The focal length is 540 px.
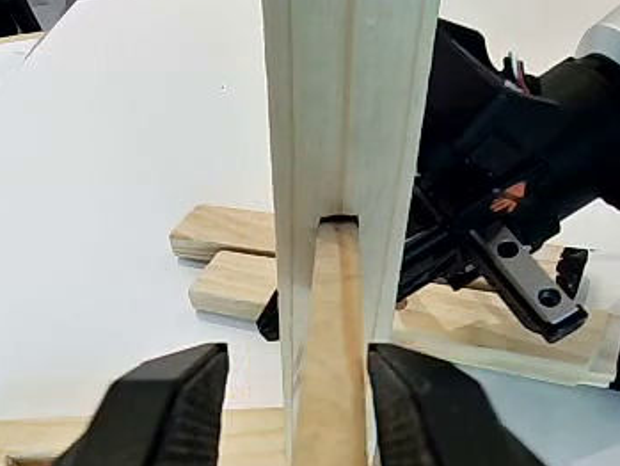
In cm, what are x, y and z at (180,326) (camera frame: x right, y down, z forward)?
(-7.8, 5.6, 31.4)

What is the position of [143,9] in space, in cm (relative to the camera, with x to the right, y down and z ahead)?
(-19.7, -25.6, 67.8)

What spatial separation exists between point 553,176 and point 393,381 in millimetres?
137

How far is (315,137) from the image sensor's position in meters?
0.12

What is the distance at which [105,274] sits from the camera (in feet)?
1.17

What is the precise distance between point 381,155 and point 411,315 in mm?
162

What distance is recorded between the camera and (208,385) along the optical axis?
0.08 meters

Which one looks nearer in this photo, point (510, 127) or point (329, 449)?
point (329, 449)

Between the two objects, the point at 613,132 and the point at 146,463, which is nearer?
the point at 146,463

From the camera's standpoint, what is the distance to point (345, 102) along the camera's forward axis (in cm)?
11.4

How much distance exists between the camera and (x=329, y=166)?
12.4 cm

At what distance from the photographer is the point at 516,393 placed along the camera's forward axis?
0.25 m

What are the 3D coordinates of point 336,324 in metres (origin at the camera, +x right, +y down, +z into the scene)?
(0.005, 0.017, 0.097)

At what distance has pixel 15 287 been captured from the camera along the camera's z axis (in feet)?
1.19

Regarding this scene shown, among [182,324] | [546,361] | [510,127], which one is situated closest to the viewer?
[510,127]

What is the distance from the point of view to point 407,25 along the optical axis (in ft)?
0.35

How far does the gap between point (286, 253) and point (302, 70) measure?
0.145ft

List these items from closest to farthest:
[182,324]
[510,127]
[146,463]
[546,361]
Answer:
1. [146,463]
2. [510,127]
3. [546,361]
4. [182,324]

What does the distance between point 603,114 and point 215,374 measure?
167 mm

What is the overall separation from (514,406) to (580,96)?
0.14 metres

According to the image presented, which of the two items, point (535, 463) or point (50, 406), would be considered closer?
point (535, 463)

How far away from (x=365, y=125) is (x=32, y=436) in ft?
0.74

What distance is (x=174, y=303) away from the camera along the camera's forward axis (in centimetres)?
32.8
